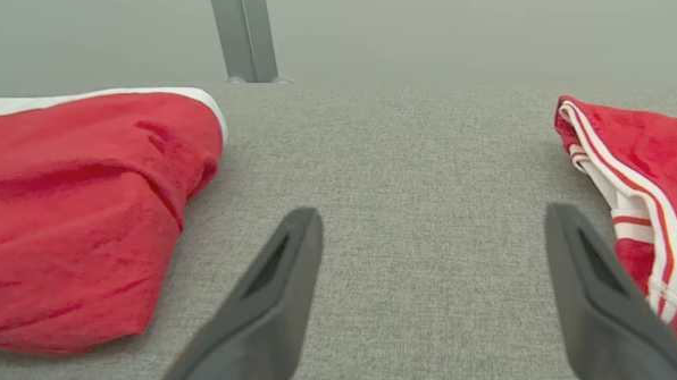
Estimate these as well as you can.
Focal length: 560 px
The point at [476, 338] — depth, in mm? In this image, the depth of the point at [476, 338] is roughly 225 mm.
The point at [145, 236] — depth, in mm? In this image, the depth of the point at [145, 236] is roughly 252 mm.
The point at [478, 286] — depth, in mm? In this image, the depth of the point at [478, 286] is roughly 247 mm.
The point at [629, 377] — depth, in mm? In this image, the depth of the point at [629, 377] is roughly 68 mm.
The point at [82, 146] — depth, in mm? In this image, the depth of the point at [82, 146] is roughly 276 mm.
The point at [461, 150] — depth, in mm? In this image, the depth of the point at [461, 150] is roughly 342 mm.
